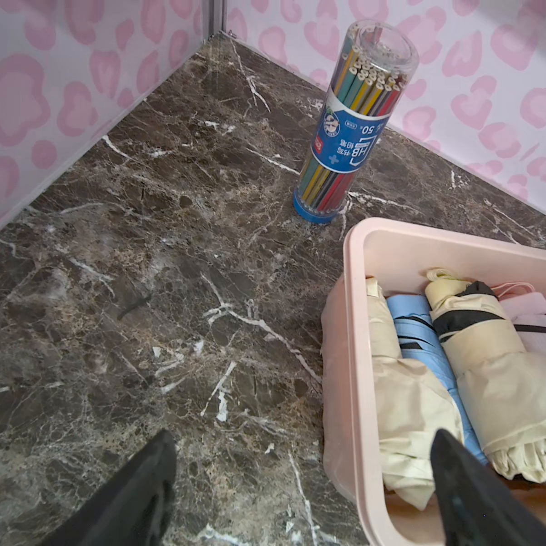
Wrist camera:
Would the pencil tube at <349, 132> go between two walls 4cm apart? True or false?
False.
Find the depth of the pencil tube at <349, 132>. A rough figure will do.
Approximately 0.30m.
